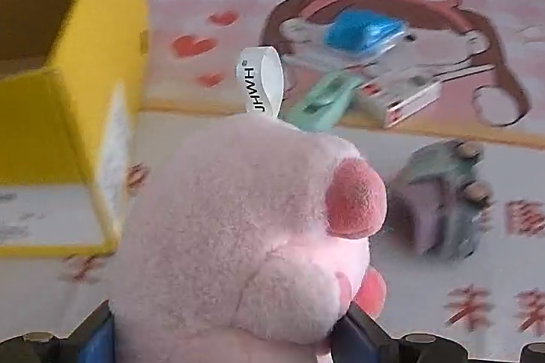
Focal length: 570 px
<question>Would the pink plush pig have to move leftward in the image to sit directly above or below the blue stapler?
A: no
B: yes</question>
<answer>A: no</answer>
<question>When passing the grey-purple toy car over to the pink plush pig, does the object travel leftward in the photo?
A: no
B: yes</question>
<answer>B: yes</answer>
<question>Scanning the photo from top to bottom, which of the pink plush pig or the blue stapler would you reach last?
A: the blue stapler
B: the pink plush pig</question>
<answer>B: the pink plush pig</answer>
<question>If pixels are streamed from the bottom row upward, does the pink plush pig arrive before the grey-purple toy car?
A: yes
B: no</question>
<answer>A: yes</answer>
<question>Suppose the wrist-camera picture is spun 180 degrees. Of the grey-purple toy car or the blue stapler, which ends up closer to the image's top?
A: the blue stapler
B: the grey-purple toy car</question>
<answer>B: the grey-purple toy car</answer>
